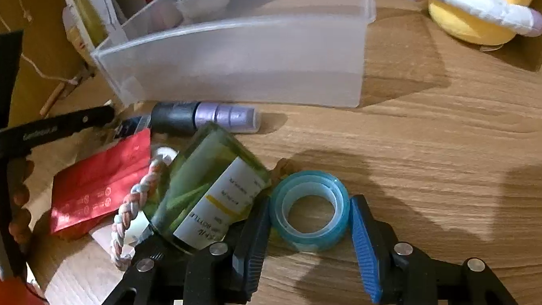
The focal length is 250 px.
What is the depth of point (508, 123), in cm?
15.4
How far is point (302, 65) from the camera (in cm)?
15.7
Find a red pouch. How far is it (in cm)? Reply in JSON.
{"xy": [112, 179], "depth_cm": 13.0}
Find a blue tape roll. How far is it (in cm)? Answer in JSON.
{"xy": [307, 183], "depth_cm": 12.5}
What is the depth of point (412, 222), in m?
0.123
